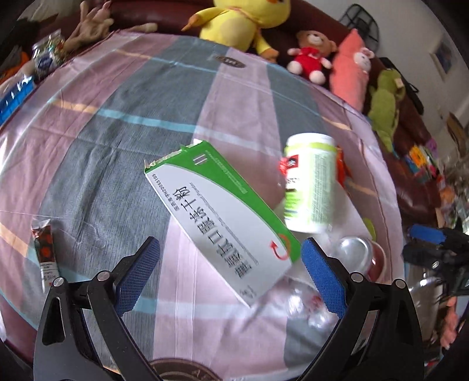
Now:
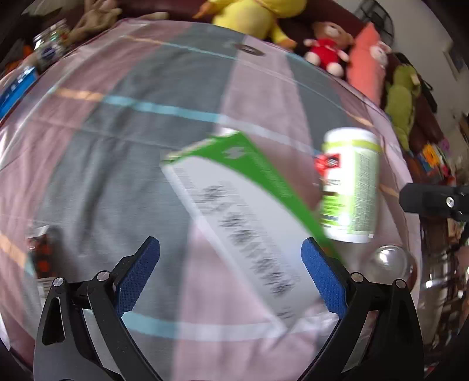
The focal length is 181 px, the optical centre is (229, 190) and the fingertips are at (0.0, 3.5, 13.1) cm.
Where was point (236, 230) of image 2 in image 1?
[201, 220]
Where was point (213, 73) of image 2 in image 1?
[194, 87]
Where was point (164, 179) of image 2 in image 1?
[147, 181]
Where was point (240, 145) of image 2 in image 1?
[208, 153]
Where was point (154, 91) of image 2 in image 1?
[141, 105]
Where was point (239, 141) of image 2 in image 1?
[206, 149]
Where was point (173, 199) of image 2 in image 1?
[154, 197]
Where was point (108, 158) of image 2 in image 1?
[101, 164]
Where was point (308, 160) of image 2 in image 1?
[276, 163]
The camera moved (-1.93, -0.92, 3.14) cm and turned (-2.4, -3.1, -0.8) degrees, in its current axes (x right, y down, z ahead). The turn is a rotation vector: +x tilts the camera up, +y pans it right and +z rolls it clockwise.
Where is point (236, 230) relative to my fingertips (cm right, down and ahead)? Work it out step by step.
Same point in image 1: (201, 220)
Lens distortion: small
Corrected for the turn = (201, 220) rotated by (2.4, 3.1, 0.8) degrees = (211, 212)
Shift in x = 211 − 236 = -25 px
Pixels from centre = 211 − 229 = -18 px
Depth = (focal length × move right − pixels from centre × move ahead) ÷ shift = (181 × (-1.93) − (-18) × 3.14) ÷ (-25) = (-349.33 − (-56.52)) ÷ (-25) = -292.81 ÷ (-25) = 11.7 cm
Right of the camera = (x − centre x) × depth ÷ focal length = (236 − 229) × 11.7 ÷ 181 = 0.5 cm
Down from the camera = (y − centre y) × depth ÷ focal length = (230 − 190) × 11.7 ÷ 181 = 2.6 cm
Offset = (right, down, depth) − fingertips = (0.5, 2.6, 11.7) − (0.0, 3.5, 13.1) = (0.5, -0.9, -1.4) cm
Would the fingertips close on that exact spot? maybe
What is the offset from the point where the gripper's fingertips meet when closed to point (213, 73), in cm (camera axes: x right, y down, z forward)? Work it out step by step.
Same point in image 1: (194, 87)
Lens distortion: too large to triangulate
Depth by eye ≈ 24.6 cm
Right of the camera ≈ -2.6 cm
Down from the camera ≈ -18.9 cm
Offset = (right, down, depth) − fingertips = (-2.6, -18.9, 24.6) − (0.0, 3.5, 13.1) = (-2.6, -22.4, 11.5) cm
Would the fingertips close on that exact spot? no
